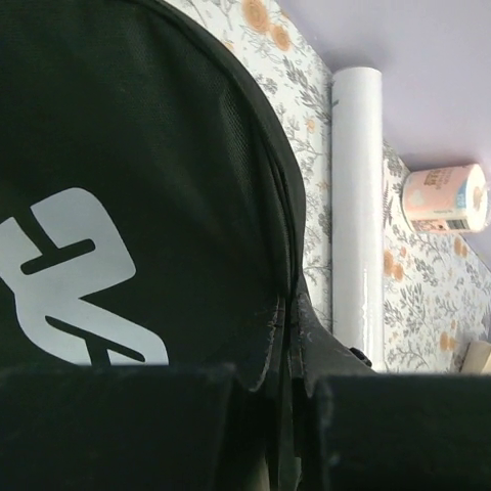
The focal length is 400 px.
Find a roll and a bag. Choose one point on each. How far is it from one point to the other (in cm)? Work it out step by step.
Roll: at (444, 199), depth: about 61.8 cm
Bag: at (134, 188), depth: about 17.9 cm
Gap in the image plane: about 31.2 cm
Depth gap = 61.8 - 17.9 = 43.9 cm
Straight-line distance = sqrt(gap in the image plane^2 + depth gap^2) = sqrt(31.2^2 + 43.9^2) = 53.9 cm
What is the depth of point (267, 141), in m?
0.14
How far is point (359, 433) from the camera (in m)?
0.03
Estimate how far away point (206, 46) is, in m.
0.14
